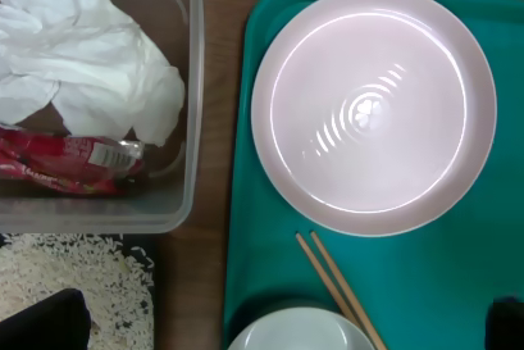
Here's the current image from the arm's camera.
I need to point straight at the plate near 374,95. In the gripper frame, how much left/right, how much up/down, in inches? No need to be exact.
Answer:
Right 3 in / down 1 in
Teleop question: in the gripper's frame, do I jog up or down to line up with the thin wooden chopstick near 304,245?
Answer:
Down
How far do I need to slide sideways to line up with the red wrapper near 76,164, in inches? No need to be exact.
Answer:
Left 6 in
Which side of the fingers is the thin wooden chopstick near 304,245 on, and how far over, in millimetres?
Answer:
Right 12 mm
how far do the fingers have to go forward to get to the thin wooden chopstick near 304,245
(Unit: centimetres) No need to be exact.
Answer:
Approx. 20 cm
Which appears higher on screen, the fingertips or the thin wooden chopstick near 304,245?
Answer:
The thin wooden chopstick near 304,245
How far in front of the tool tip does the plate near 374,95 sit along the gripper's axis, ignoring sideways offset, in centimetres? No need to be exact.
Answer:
Approx. 25 cm
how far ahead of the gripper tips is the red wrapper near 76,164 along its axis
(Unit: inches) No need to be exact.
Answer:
Approx. 8 in
